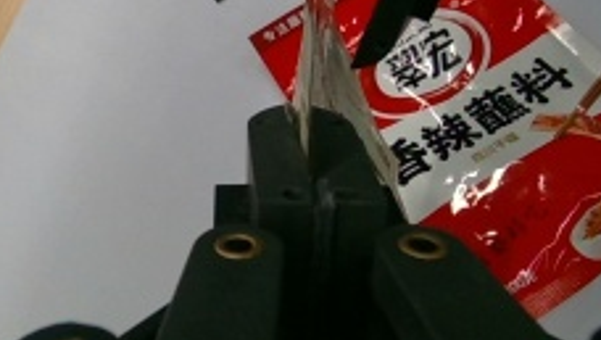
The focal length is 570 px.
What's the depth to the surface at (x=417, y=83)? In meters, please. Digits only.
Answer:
0.343
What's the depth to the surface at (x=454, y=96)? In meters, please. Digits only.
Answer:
0.334
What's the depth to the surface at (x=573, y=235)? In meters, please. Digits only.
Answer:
0.286
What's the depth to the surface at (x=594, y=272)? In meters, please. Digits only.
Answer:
0.288
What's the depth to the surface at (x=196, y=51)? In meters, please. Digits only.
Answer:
0.394
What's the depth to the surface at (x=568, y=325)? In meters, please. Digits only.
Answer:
0.287
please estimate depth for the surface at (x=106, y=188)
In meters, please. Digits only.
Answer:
0.373
